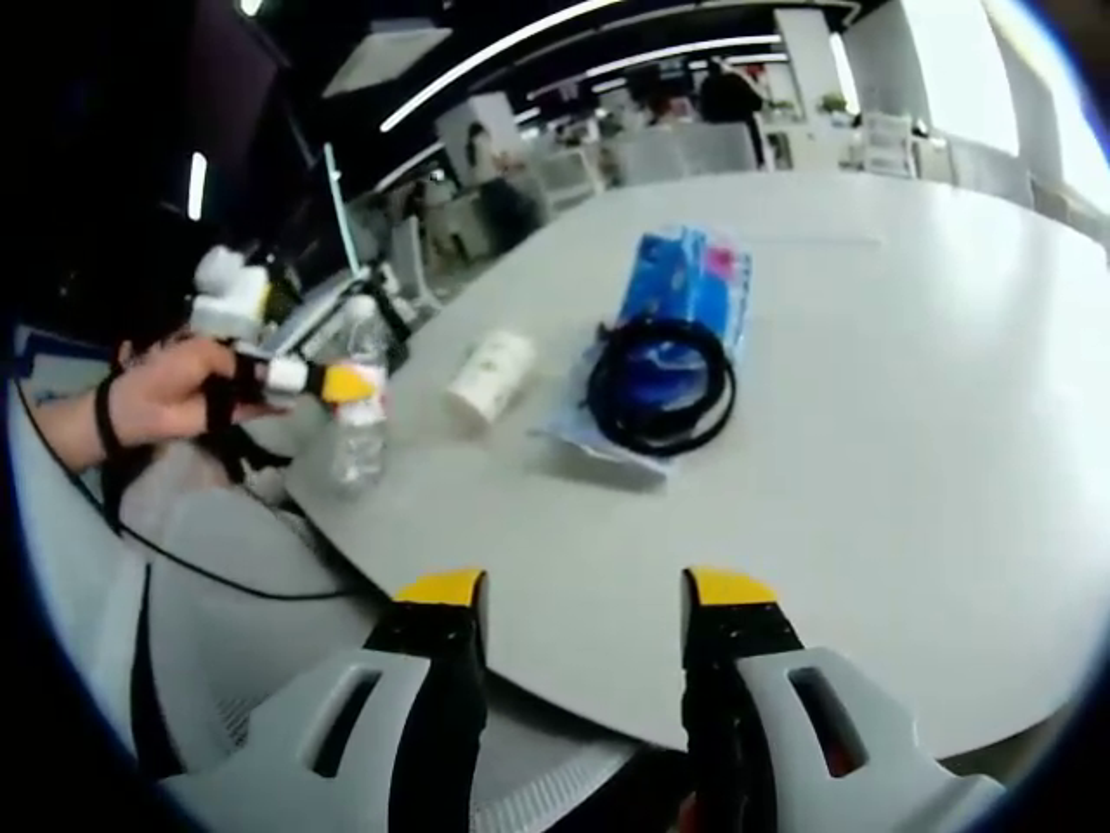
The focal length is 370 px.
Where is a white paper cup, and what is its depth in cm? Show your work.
Pixel: (491, 377)
Endpoints: (468, 358), (516, 392)
Size in the image = sqrt((516 - 468)^2 + (392 - 358)^2) = 59 px
Actual size ≈ 5.2 cm
Distance from the camera = focal length * actual size / size in the image = 370 * 5.2 / 59 = 32.6 cm
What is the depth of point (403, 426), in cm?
38.4
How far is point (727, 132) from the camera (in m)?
0.81
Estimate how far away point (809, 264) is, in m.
0.35
